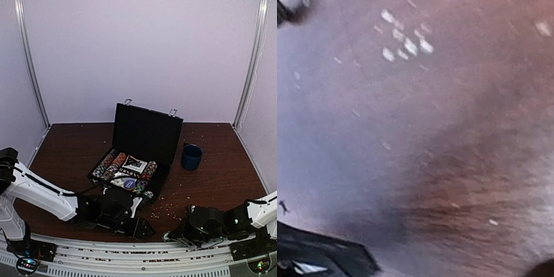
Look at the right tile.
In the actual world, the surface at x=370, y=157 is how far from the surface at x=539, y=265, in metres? Roughly 0.091 m in a straight line.
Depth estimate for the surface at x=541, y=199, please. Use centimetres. Approximately 9.3 cm.
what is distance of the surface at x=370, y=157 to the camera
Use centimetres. I'd estimate 16.9 cm.
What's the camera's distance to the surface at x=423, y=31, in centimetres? Around 11.7 cm.
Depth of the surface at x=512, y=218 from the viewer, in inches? I'd estimate 4.1 in.
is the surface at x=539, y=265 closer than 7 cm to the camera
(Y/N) N.
